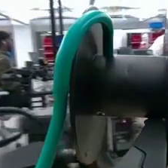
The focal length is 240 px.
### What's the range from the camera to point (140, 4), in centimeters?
528.0 cm

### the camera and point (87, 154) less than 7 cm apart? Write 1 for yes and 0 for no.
0

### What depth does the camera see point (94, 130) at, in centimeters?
11.8 cm

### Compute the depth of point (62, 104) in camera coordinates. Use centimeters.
10.0 cm

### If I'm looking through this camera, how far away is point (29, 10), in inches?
223.7 in

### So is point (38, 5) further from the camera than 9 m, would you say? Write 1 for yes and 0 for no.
0

